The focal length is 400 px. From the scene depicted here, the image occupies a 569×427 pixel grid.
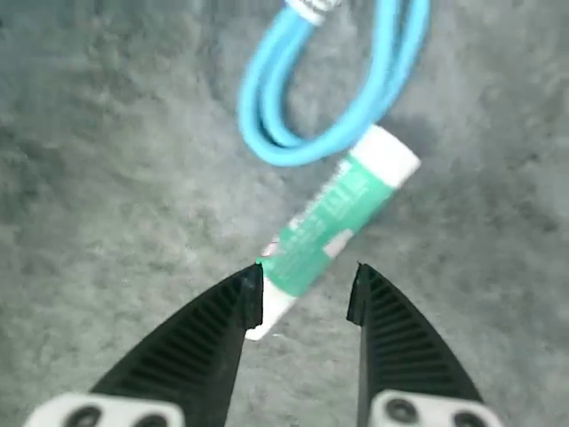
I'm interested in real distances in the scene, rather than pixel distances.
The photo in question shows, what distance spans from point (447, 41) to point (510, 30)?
0.81 inches

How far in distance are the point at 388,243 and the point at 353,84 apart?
0.191 feet

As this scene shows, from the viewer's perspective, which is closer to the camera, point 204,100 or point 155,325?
point 204,100

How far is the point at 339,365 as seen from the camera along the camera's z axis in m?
0.162

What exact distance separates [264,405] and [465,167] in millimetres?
123

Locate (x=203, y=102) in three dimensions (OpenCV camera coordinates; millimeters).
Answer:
(-31, -38, 139)

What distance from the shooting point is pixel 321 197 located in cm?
13.5

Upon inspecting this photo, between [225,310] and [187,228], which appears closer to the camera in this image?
[225,310]

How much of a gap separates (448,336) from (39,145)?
16.8cm

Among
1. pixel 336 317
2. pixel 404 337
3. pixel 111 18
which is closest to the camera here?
pixel 404 337

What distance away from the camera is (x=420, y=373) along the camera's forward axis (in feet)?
0.281

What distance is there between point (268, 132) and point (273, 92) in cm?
1.4

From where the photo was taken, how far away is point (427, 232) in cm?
14.8

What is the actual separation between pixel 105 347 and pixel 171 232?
5.7 centimetres

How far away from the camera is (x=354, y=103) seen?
0.440 feet

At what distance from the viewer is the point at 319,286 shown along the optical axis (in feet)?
0.505

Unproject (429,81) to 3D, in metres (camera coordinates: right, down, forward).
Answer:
(0.046, -0.045, 0.135)

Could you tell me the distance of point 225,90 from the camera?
5.41 inches

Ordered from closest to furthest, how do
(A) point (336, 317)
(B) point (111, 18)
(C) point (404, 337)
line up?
1. (C) point (404, 337)
2. (B) point (111, 18)
3. (A) point (336, 317)

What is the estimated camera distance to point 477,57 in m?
0.133

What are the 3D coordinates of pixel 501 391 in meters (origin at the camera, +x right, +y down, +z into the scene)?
(0.084, 0.072, 0.162)

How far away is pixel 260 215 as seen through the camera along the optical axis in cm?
14.8
